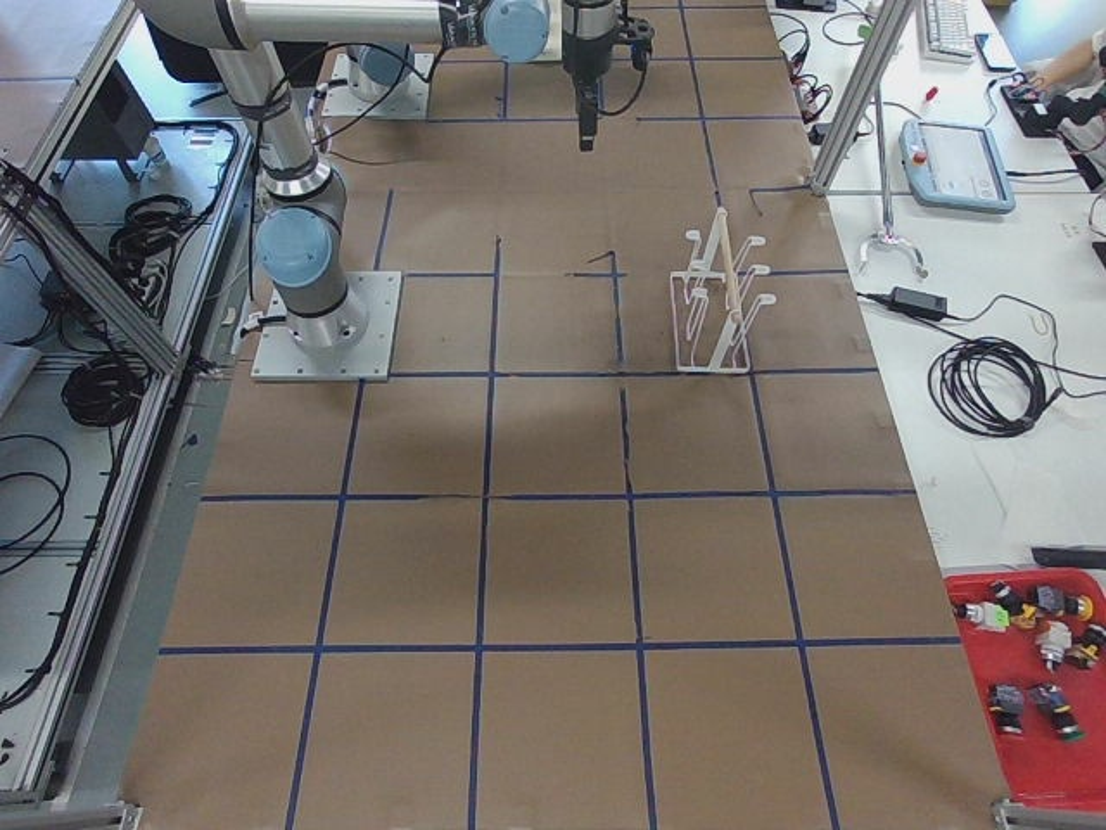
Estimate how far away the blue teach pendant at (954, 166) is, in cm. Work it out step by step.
Edge pixels: (906, 166), (1003, 166)
Physical span ≈ 22.9 cm
Apparent span = 1003 - 906 = 97 px
Focal length ≈ 640 px
Depth = focal length · physical span / apparent span = 640 · 22.9 / 97 = 151.1 cm
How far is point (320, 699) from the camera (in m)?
0.911
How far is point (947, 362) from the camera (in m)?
1.261
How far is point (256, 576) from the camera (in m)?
1.000
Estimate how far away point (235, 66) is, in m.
0.886
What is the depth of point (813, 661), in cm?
92.9
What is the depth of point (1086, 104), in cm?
153.4
